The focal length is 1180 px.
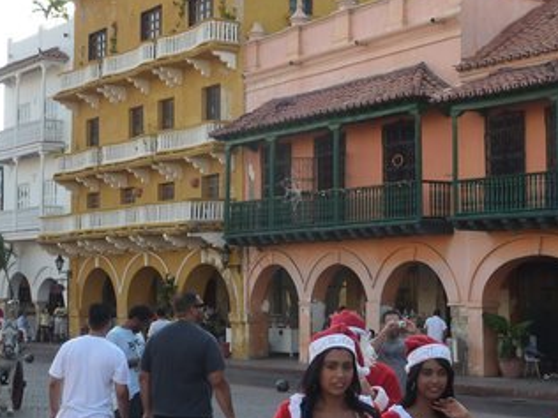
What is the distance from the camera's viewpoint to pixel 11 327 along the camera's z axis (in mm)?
18851

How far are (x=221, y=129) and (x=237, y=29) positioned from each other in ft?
10.8

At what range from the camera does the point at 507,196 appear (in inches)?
1013

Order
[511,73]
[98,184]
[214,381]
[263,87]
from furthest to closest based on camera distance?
[98,184] > [263,87] > [511,73] > [214,381]

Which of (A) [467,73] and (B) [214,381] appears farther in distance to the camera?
(A) [467,73]

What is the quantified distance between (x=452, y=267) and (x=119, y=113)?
18515 millimetres

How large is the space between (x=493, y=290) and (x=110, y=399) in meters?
19.6

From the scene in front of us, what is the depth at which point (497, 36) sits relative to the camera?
2923 cm

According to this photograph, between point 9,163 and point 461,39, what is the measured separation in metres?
28.1

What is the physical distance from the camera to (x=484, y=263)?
27.5 m

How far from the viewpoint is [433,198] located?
92.7ft

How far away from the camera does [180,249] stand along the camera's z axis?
38688 mm

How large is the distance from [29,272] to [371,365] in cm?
4320

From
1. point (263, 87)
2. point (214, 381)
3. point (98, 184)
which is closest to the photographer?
point (214, 381)

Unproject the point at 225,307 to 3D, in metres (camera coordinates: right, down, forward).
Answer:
(-1.80, 3.31, 39.73)

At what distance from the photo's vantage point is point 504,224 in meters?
26.0

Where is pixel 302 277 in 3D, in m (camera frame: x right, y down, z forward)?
(0.67, 1.93, 33.29)

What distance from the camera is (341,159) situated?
31400 mm

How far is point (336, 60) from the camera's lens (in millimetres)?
32981

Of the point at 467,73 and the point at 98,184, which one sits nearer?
the point at 467,73

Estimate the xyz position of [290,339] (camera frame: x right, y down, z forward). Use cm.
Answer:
(35, 394, 3571)

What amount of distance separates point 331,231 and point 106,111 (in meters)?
15.9

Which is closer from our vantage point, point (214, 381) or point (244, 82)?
point (214, 381)
